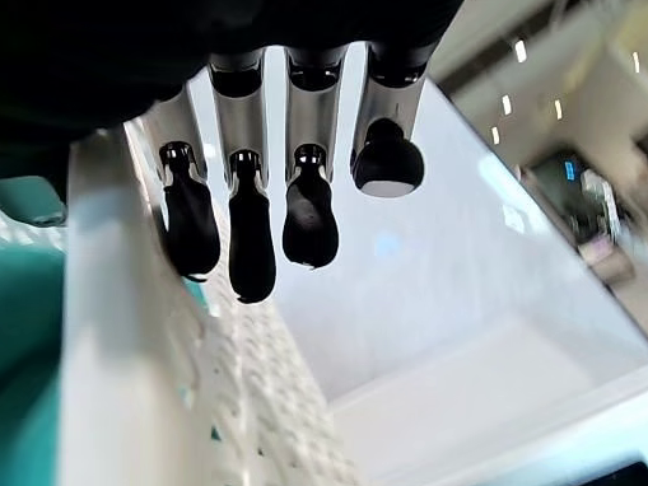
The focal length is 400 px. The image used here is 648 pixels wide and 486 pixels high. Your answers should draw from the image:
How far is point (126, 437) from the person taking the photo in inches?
2.43

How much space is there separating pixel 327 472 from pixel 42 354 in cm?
12.0

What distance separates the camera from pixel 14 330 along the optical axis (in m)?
0.141

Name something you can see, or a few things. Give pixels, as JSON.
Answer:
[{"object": "wall", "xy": [121, 351]}]

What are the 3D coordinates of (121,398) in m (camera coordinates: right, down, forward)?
(-0.034, 0.027, 0.064)

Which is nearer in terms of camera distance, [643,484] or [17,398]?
[17,398]

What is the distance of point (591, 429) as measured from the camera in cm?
30.3

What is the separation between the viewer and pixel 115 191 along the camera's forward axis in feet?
0.244

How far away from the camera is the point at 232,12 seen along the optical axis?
58 millimetres

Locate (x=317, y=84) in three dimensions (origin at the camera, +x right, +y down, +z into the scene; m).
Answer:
(-0.002, -0.042, 0.109)

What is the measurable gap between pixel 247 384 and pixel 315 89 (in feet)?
0.301

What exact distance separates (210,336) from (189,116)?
0.204ft

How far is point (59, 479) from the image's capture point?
0.061m

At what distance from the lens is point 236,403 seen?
0.109 meters

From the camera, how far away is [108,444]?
60 millimetres

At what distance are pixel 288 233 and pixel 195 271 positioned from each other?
0.132 ft

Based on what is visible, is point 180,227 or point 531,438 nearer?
point 180,227

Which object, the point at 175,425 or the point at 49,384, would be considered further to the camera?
the point at 49,384
